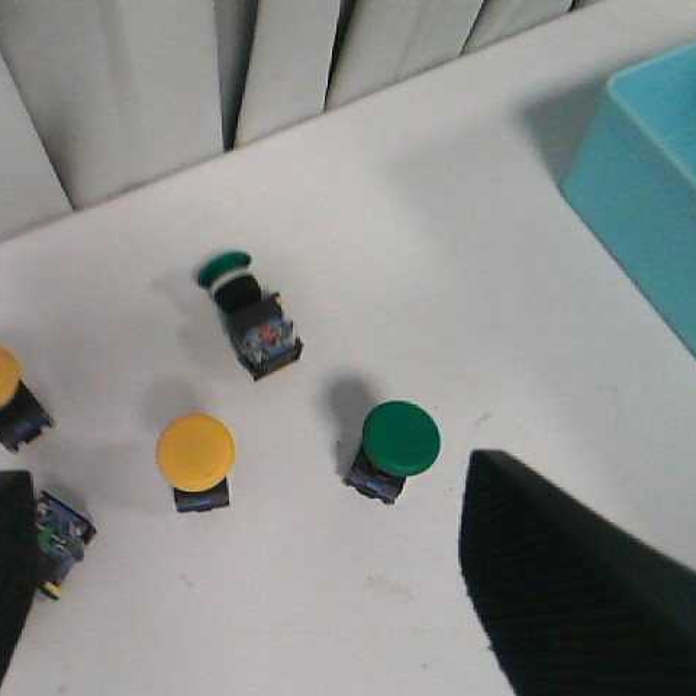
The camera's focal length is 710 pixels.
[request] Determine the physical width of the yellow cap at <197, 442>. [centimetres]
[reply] It's about 3.8 centimetres across.
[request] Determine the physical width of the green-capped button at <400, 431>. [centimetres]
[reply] It's about 3.8 centimetres across.
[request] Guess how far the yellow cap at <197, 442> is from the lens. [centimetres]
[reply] Close to 35.1 centimetres.
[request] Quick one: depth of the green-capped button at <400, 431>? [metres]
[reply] That's 0.357 metres.
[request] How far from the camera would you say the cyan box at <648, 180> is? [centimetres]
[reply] That's 41.8 centimetres.
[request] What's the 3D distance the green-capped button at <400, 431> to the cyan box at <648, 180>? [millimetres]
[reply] roughly 216 millimetres
